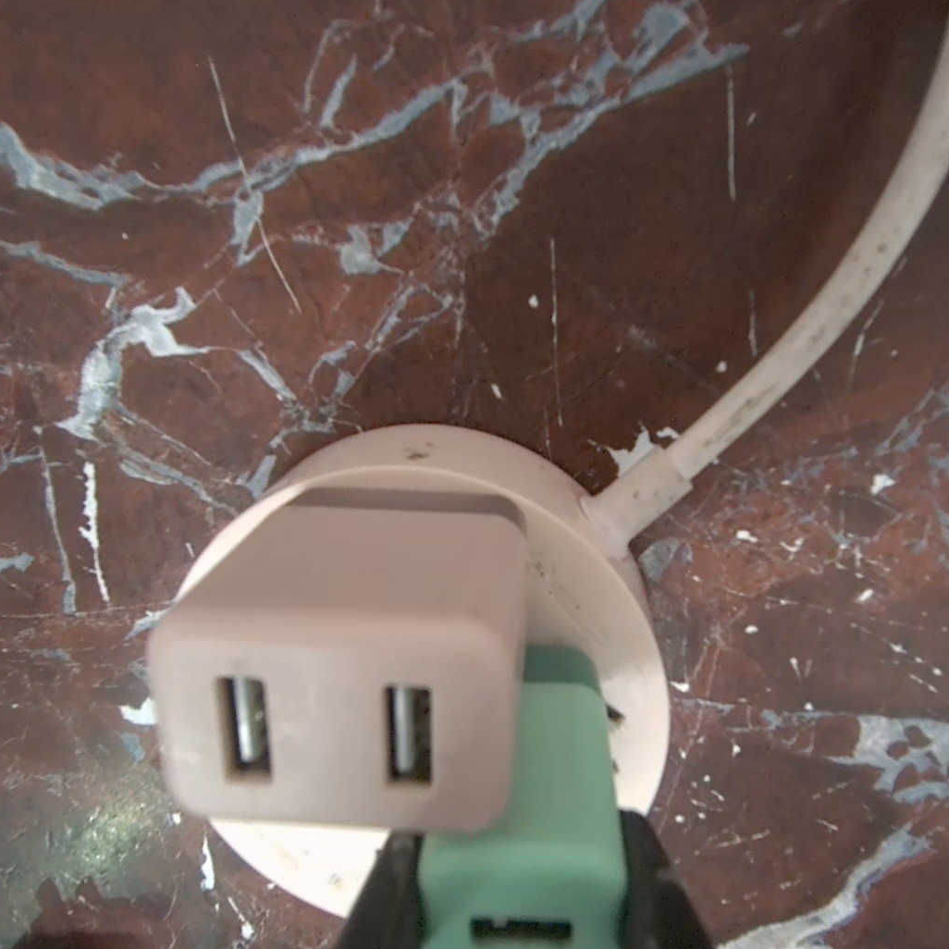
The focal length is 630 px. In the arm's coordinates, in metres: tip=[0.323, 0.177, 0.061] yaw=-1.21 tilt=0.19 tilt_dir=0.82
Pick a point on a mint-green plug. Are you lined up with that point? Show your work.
Mint-green plug: pixel (523, 893)
Going straight down, the gripper lands at: (505, 840)
Gap right in the image ≈ 0.004 m
Gap up in the image ≈ 0.009 m, ignoring height (the point only appears below the landing spot because of the viewpoint)
Image right, in the arm's axes = (cos(yaw), sin(yaw)) = (cos(-1.21), sin(-1.21)) = (0.353, -0.936)
Image up, in the arm's axes = (-sin(yaw), cos(yaw)) = (0.936, 0.353)
Move = gap right × image right + gap up × image up = 0.004 × (0.353, -0.936) + 0.009 × (0.936, 0.353) = (0.010, -0.001) m
Goal = tip + move = (0.323, 0.177) + (0.010, -0.001) = (0.333, 0.176) m
Length of the move = √(0.010² + (-0.001)²) = 0.010 m
Lined up (within 0.02 m)? 0.010 < 0.02, so yes
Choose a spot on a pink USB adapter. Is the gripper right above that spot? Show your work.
Pink USB adapter: pixel (345, 688)
Going straight down, the gripper lands at: (505, 840)
Gap right in the image ≈ -0.016 m
Gap up in the image ≈ 0.037 m
Image right, in the arm's axes = (cos(yaw), sin(yaw)) = (cos(-1.21), sin(-1.21)) = (0.353, -0.936)
Image up, in the arm's axes = (-sin(yaw), cos(yaw)) = (0.936, 0.353)
Move = gap right × image right + gap up × image up = -0.016 × (0.353, -0.936) + 0.037 × (0.936, 0.353) = (0.029, 0.028) m
Goal = tip + move = (0.323, 0.177) + (0.029, 0.028) = (0.352, 0.205) m
Length of the move = √(0.029² + 0.028²) = 0.040 m
Lined up (within 0.02 m)? 0.040 ≥ 0.02, so no
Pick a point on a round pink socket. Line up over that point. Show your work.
Round pink socket: pixel (598, 548)
Going straight down, the gripper lands at: (505, 840)
Gap right in the image ≈ 0.014 m
Gap up in the image ≈ 0.032 m
Image right, in the arm's axes = (cos(yaw), sin(yaw)) = (cos(-1.21), sin(-1.21)) = (0.353, -0.936)
Image up, in the arm's axes = (-sin(yaw), cos(yaw)) = (0.936, 0.353)
Move = gap right × image right + gap up × image up = 0.014 × (0.353, -0.936) + 0.032 × (0.936, 0.353) = (0.035, -0.002) m
Goal = tip + move = (0.323, 0.177) + (0.035, -0.002) = (0.358, 0.175) m
Length of the move = √(0.035² + (-0.002)²) = 0.035 m
Lined up before the move (within 0.02 m)? 0.035 ≥ 0.02, so no
